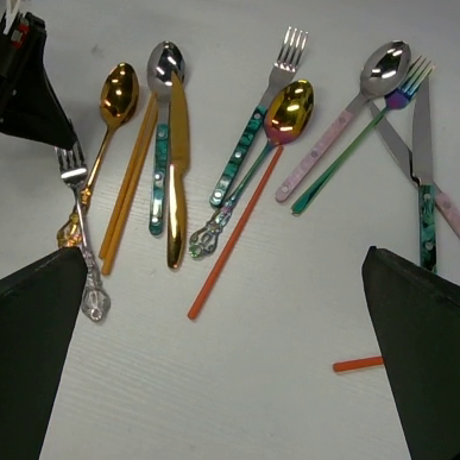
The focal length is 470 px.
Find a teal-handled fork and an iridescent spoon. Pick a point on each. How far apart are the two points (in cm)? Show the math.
Teal-handled fork: at (397, 99), depth ≈ 46.6 cm
Iridescent spoon: at (289, 113), depth ≈ 44.8 cm
Gap in the image plane ≈ 11.2 cm
Depth gap = 46.6 − 44.8 = 1.8 cm
Total distance = √(gap in the image plane² + depth gap²) = √(11.2² + 1.8²) = 11.3 cm
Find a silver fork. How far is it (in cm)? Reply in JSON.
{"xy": [96, 303], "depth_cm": 42.1}
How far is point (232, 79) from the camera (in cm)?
50.2
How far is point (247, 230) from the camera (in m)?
0.43
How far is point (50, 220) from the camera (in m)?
0.46
